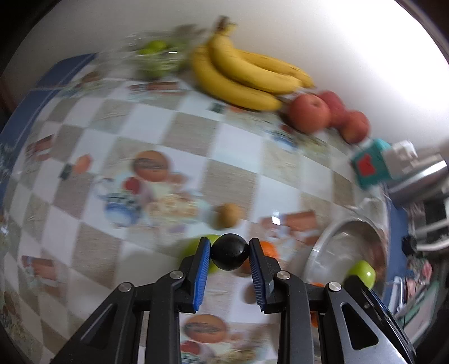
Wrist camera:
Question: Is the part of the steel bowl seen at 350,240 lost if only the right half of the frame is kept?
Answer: no

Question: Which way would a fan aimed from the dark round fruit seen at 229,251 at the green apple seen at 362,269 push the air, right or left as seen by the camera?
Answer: right

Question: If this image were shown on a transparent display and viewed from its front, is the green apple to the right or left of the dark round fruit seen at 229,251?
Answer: right

